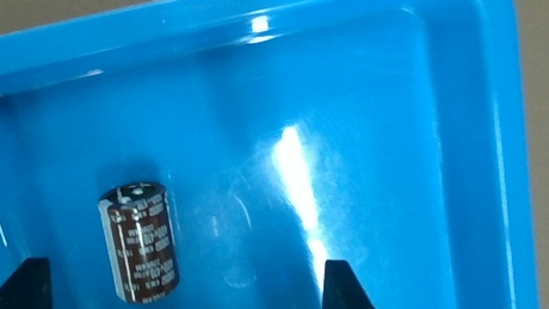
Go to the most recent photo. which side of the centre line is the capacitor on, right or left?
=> left
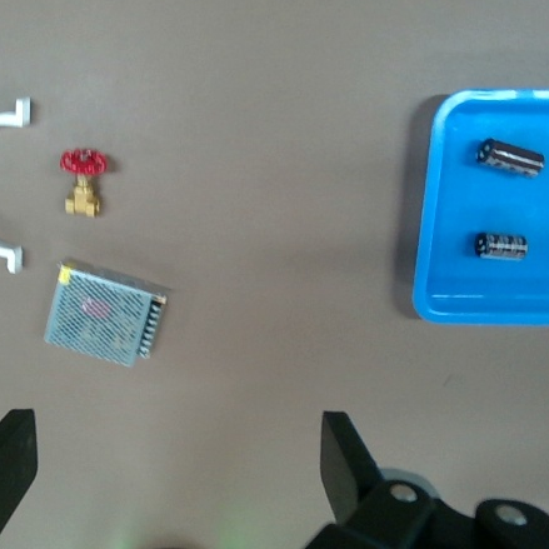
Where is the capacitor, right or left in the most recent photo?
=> right
